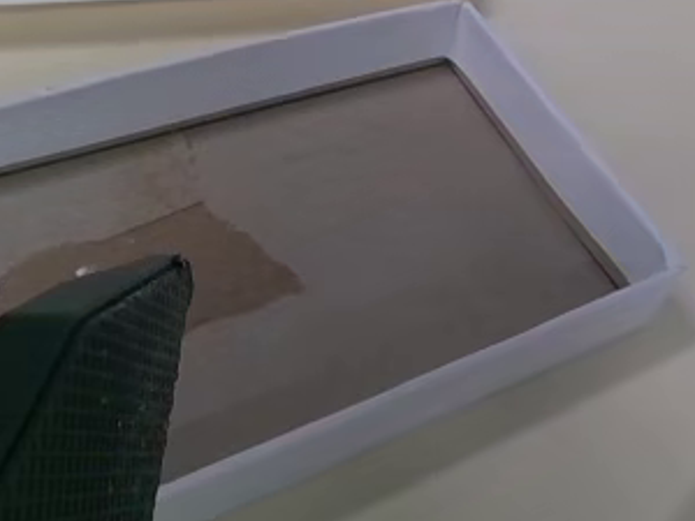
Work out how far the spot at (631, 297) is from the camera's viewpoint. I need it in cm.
About 19.3 centimeters.

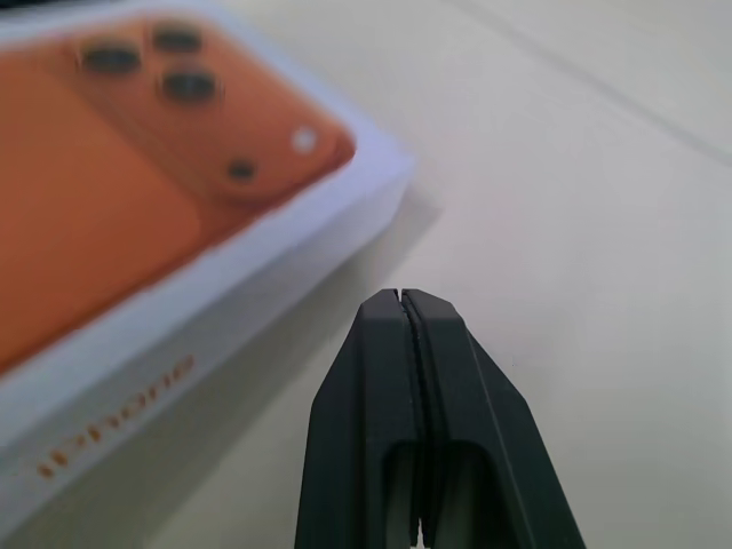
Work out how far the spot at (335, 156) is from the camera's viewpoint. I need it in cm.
About 11.9 centimeters.

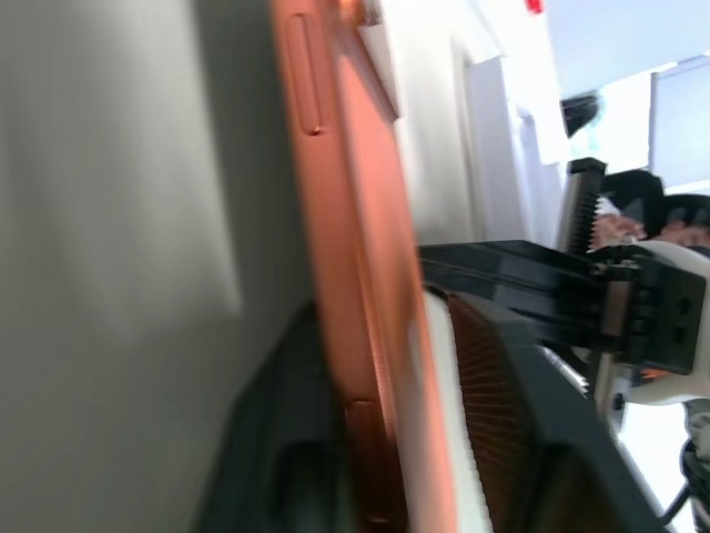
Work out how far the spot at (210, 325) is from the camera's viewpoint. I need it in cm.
About 8.1 centimeters.

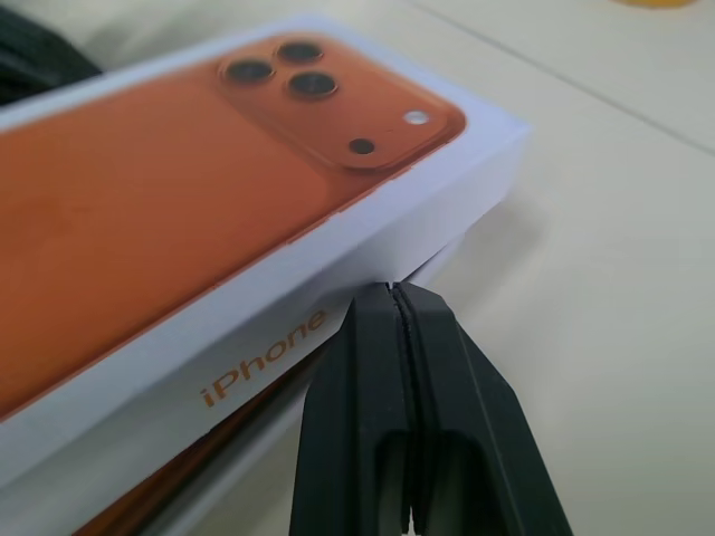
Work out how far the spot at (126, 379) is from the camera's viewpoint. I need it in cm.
About 7.0 centimeters.

